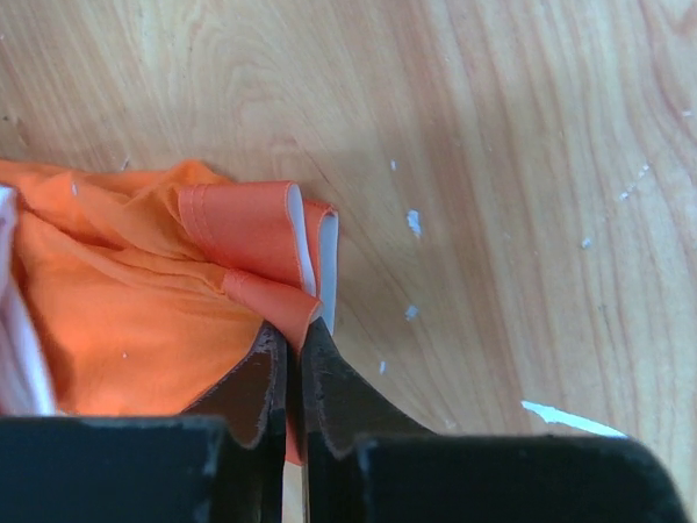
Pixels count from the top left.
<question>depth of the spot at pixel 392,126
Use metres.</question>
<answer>0.127 metres</answer>
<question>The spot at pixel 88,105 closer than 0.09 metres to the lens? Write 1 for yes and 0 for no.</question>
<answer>0</answer>
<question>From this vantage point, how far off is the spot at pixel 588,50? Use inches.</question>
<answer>4.3 inches</answer>
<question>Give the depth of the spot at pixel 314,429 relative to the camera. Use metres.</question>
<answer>0.070 metres</answer>
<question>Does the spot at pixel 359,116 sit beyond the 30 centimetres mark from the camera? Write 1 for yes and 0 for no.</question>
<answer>0</answer>
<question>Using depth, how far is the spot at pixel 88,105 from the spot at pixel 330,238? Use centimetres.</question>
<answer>9.2 centimetres</answer>
